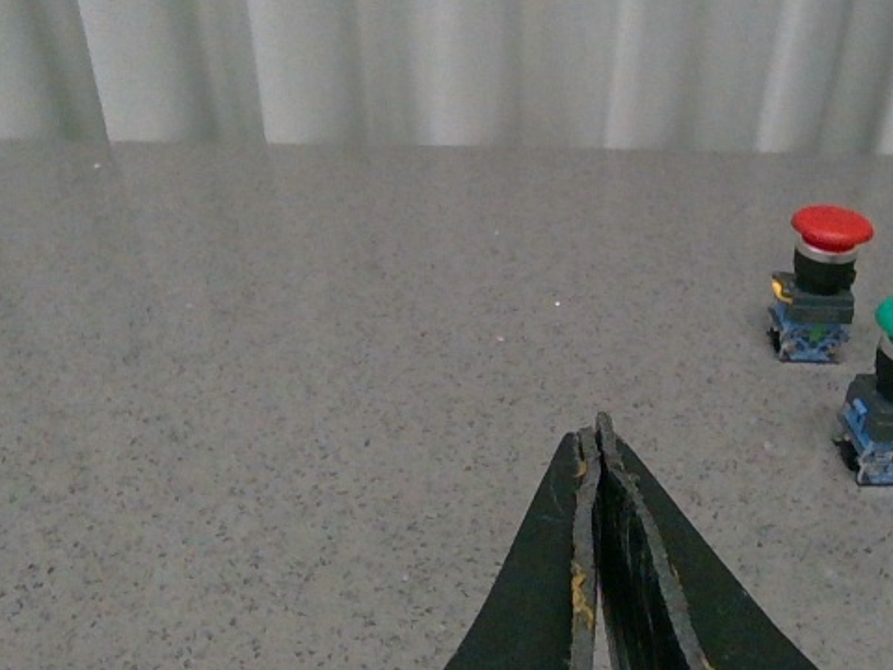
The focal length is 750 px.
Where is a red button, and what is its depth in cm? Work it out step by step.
Position in the image: (832, 227)
Opposite edges: (794, 219), (870, 238)
Span in the image = √((870 − 794)² + (238 − 219)²) = 78 px
Real span ≈ 3.5 cm
Depth = focal length × real span ÷ span in the image = 750 × 3.5 ÷ 78 = 33.7 cm
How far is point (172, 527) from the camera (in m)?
0.284
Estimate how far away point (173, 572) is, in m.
0.265
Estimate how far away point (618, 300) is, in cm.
44.2
